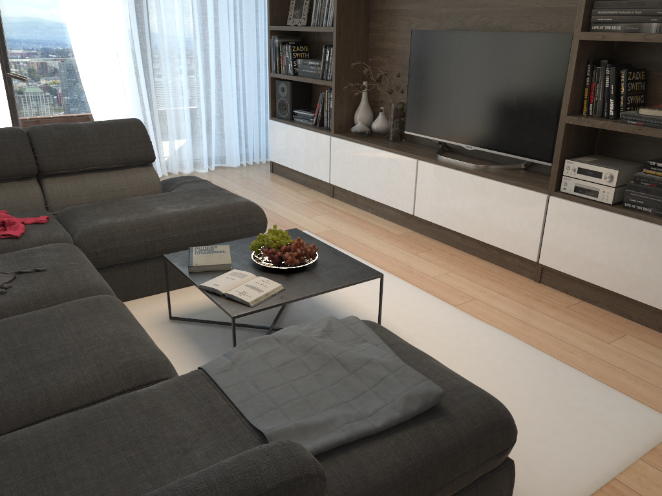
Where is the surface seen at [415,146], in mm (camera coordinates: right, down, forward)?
(604, -729, 4103)

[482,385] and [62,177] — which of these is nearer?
[482,385]

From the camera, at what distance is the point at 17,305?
197 cm

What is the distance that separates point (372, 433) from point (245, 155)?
4596 mm

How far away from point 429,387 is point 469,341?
3.89 ft

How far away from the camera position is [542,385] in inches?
88.7

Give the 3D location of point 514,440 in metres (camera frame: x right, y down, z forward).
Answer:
(0.48, 0.50, 1.50)

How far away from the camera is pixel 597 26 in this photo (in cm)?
270

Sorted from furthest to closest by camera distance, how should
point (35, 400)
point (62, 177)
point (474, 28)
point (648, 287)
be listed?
1. point (474, 28)
2. point (62, 177)
3. point (648, 287)
4. point (35, 400)

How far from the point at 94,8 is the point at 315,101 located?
1932mm

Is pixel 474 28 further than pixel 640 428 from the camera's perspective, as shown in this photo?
Yes

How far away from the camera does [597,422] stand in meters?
2.05

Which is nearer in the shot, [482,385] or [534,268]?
[482,385]

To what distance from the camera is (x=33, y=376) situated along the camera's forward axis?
1.56 meters

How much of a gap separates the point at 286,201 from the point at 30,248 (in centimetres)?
238

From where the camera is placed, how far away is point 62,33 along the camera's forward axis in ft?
15.7

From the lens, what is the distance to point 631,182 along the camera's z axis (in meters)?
2.73

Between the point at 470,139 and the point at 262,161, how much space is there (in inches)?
105

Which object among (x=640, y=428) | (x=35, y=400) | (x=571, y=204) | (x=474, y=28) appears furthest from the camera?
(x=474, y=28)

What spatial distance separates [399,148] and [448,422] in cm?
283

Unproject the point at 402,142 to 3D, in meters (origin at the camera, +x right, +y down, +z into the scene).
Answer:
(0.53, -0.78, 4.23)

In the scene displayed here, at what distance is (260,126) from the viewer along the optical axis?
571cm

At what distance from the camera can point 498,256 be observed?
341 cm
